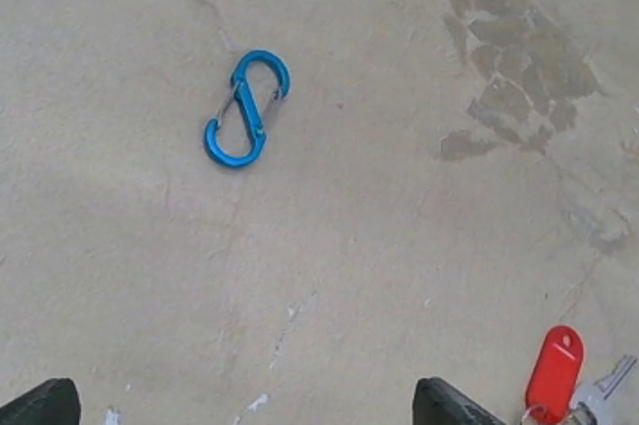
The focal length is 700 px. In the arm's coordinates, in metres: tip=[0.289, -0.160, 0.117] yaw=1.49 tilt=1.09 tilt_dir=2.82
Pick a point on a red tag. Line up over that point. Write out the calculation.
Red tag: pixel (555, 373)
Spot straight below the gripper: (131, 407)
Offset right in the picture ≈ 0.191 m
Offset up in the picture ≈ 0.016 m
Picture right, in the arm's axes = (cos(yaw), sin(yaw)) = (cos(1.49), sin(1.49)) = (0.081, 0.997)
Picture up, in the arm's axes = (-sin(yaw), cos(yaw)) = (-0.997, 0.081)
Move = offset right × picture right + offset up × picture up = 0.191 × (0.081, 0.997) + 0.016 × (-0.997, 0.081) = (0.000, 0.192) m
New position = tip + move = (0.289, -0.160) + (0.000, 0.192) = (0.289, 0.032) m
Distance to move = √(0.000² + 0.192²) = 0.192 m
Lined up to begin with (within 0.02 m)? 0.192 ≥ 0.02, so no
